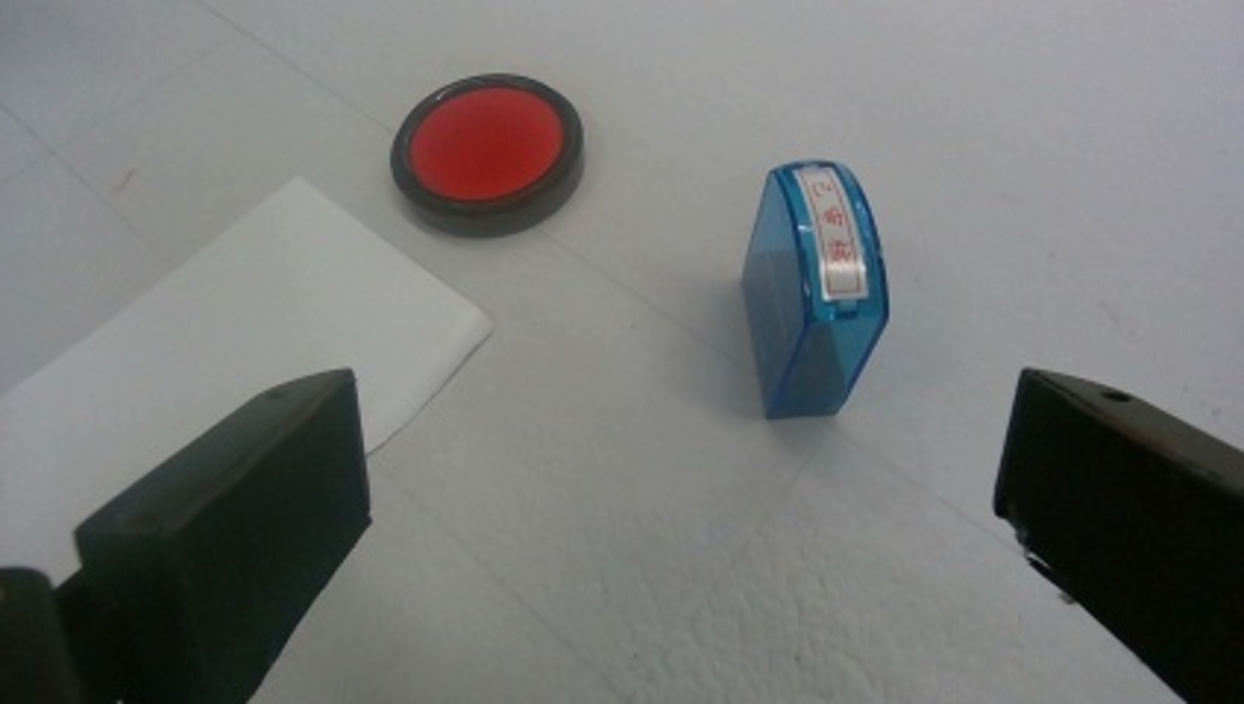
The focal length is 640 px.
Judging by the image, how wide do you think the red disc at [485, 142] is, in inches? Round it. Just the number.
2

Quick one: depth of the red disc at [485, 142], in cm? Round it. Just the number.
23

